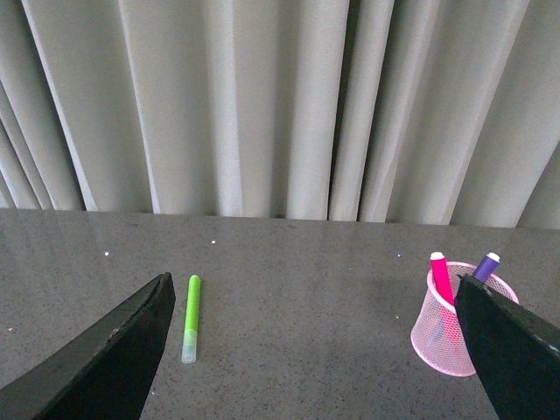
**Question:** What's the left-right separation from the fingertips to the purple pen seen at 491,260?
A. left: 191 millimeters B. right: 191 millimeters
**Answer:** B

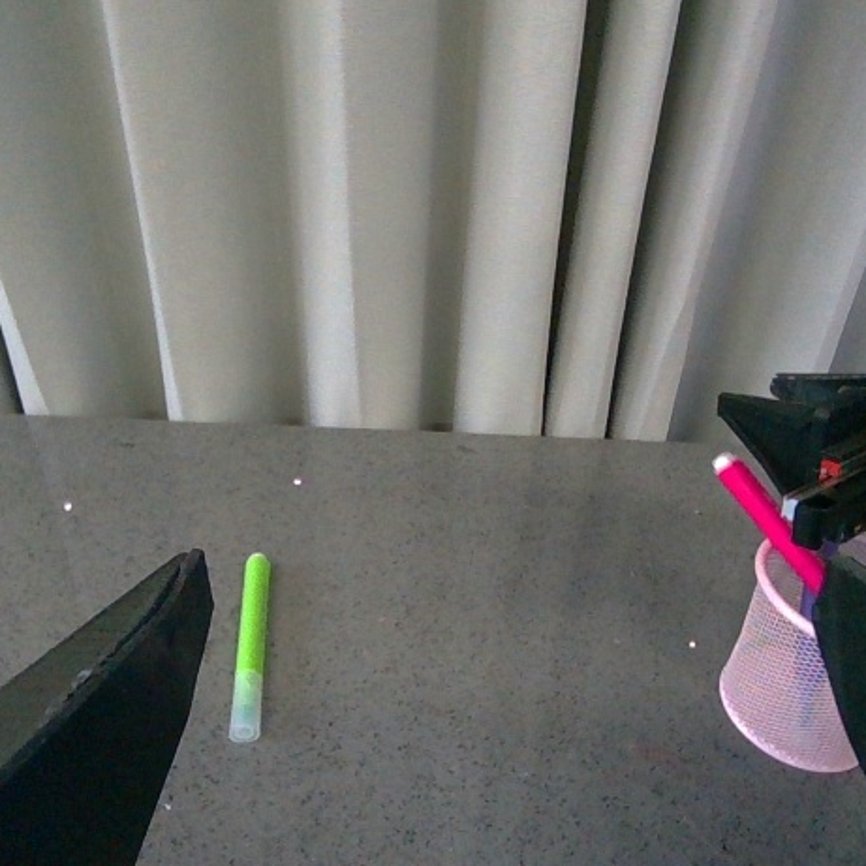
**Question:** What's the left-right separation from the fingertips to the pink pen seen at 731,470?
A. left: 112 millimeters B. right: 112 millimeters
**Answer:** B

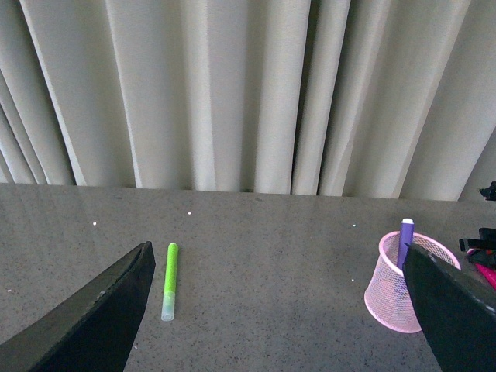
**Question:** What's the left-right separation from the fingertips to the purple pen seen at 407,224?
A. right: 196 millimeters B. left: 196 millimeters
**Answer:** A

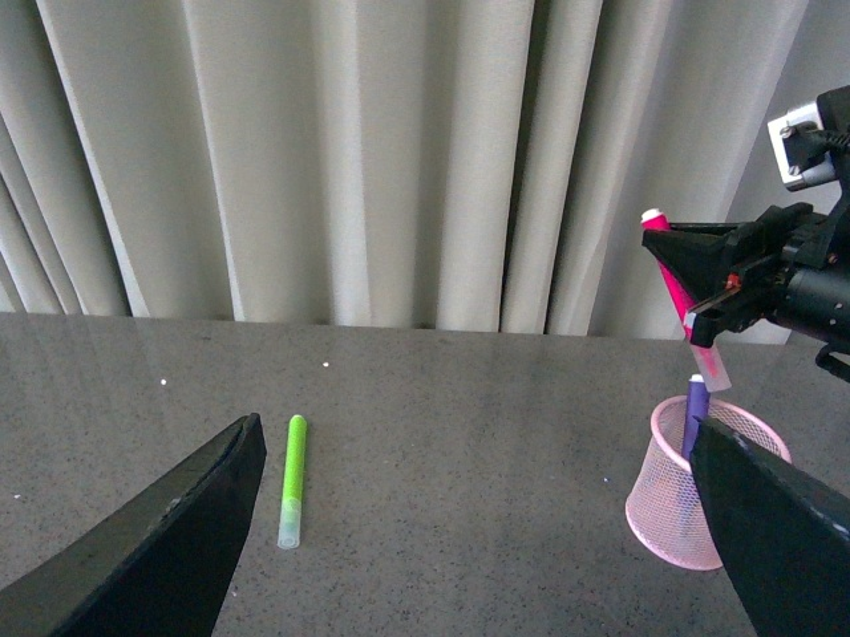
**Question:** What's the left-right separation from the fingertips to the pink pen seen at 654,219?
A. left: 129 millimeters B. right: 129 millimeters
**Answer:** B

